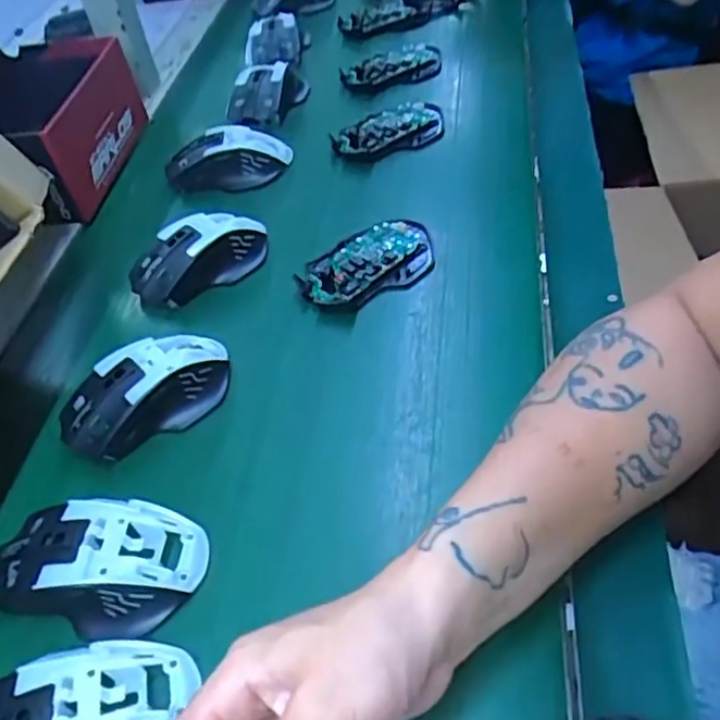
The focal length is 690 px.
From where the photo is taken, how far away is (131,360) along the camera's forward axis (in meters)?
0.444

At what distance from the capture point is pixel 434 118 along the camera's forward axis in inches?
26.00

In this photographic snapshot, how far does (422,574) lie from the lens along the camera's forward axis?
0.275 meters

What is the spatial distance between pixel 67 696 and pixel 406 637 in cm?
16.4

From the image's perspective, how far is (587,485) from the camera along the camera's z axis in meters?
0.314

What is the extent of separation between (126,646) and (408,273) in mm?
311

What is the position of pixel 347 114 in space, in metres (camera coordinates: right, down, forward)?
(-0.012, -0.241, 0.675)

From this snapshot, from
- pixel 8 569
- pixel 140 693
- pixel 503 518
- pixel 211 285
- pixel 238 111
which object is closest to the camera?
pixel 503 518

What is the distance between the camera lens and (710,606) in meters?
0.447

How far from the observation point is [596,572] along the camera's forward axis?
1.147ft

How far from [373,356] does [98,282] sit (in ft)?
1.023

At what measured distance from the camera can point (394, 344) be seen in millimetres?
472

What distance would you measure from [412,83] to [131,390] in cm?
46.3

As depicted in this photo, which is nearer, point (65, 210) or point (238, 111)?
point (65, 210)

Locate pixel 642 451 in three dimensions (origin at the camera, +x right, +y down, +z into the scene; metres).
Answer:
(0.132, 0.043, 0.321)

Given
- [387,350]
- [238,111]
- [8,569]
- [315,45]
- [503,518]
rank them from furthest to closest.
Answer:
[315,45] → [238,111] → [387,350] → [8,569] → [503,518]

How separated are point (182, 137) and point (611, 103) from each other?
0.565 metres

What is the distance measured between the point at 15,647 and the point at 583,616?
29.8 cm

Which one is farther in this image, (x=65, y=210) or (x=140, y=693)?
(x=65, y=210)

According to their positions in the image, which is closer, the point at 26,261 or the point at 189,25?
the point at 26,261

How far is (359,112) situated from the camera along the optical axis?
67.4cm

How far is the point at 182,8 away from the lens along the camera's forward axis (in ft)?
2.835

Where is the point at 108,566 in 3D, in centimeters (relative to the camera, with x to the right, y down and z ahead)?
(-12.9, 10.6, 35.2)
